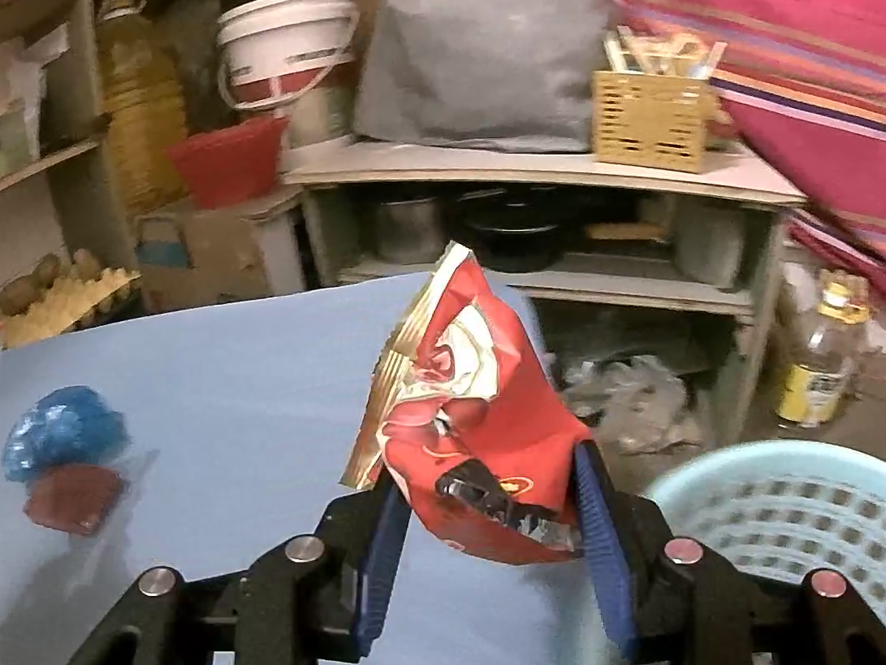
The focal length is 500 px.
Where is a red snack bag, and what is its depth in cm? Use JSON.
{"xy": [467, 423], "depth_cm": 10.6}
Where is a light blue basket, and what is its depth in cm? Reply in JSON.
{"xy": [782, 506], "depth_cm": 26.8}
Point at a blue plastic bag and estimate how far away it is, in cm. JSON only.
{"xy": [70, 426], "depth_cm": 27.2}
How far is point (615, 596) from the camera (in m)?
0.07
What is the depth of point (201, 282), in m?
0.77
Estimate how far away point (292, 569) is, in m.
0.07
